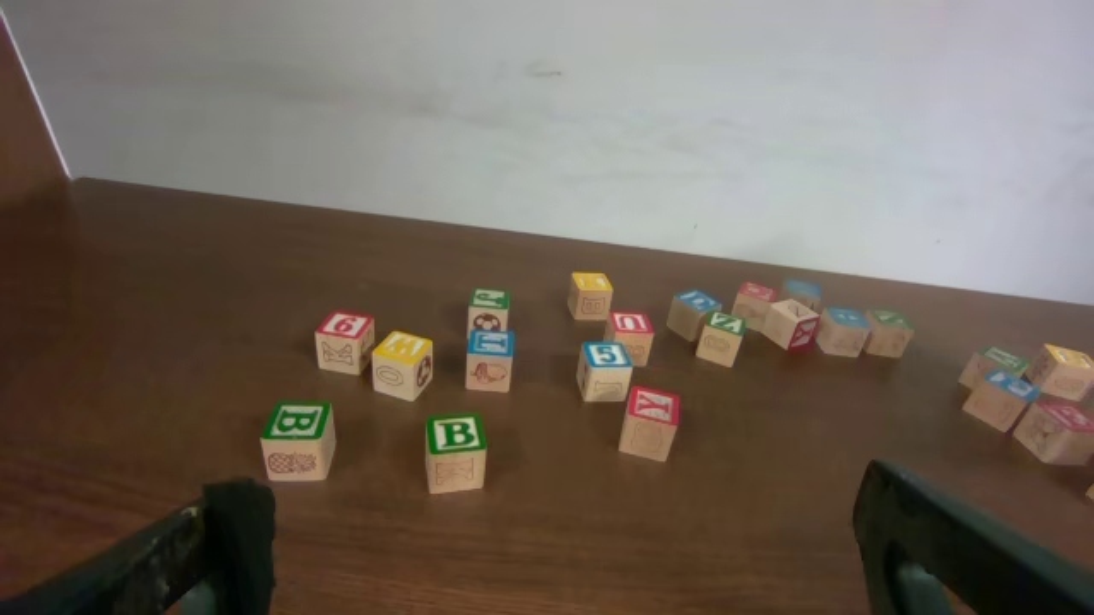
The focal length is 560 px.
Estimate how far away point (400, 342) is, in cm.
36.5
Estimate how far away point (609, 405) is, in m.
0.382
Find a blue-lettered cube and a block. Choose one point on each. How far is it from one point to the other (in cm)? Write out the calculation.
Blue-lettered cube: at (488, 344), depth ≈ 37.3 cm
Block: at (298, 436), depth ≈ 28.3 cm
Gap across the image ≈ 9.7 cm
Depth gap = 37.3 − 28.3 = 9.0 cm
Distance = √(gap across the image² + depth gap²) = √(9.7² + 9.0²) = 13.2 cm
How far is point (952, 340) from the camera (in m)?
0.522
